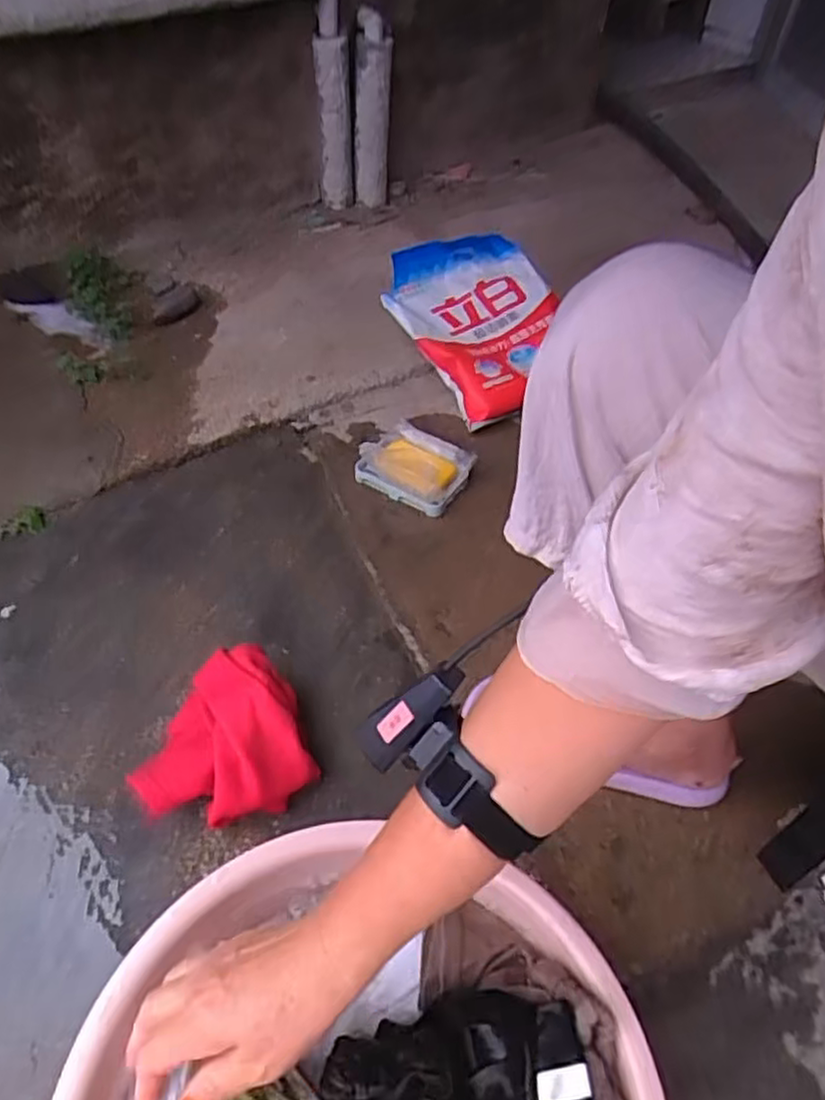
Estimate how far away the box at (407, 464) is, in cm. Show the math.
Edges: (361, 444), (461, 490)
True span ≈ 14.5 cm
Span in pixels = √((461 - 361)² + (490 - 444)²) = 110 px
Focal length ≈ 720 px
Depth = focal length × true span / span in pixels = 720 × 14.5 / 110 = 94.9 cm
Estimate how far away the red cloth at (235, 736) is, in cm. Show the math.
Edges: (150, 814), (289, 683)
True span ≈ 17.6 cm
Span in pixels = √((289 - 150)² + (814 - 683)²) = 191 px
Depth = focal length × true span / span in pixels = 720 × 17.6 / 191 = 66.3 cm
